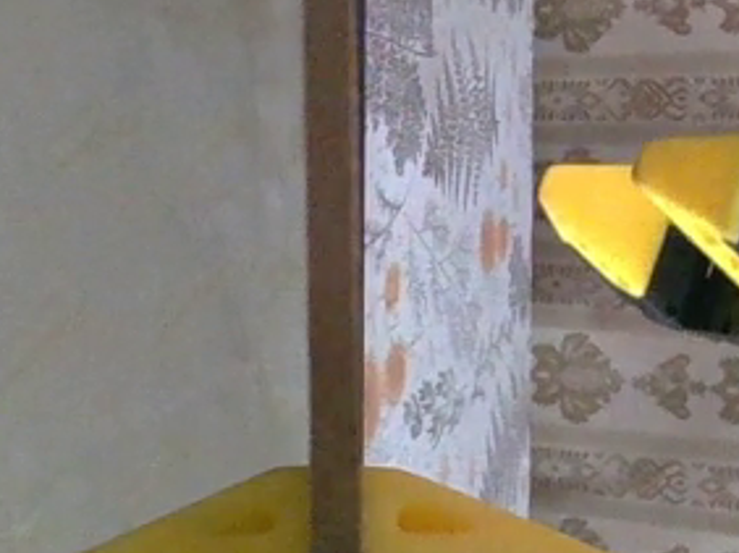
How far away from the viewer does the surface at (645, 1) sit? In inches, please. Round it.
Approximately 30 inches.

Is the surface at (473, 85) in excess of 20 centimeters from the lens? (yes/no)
yes

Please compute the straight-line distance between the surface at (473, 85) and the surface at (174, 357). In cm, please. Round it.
Roughly 34 centimeters.

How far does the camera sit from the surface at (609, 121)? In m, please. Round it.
About 0.77 meters.

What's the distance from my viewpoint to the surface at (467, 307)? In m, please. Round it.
Estimated at 0.57 meters.

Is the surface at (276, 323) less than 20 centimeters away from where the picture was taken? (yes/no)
no

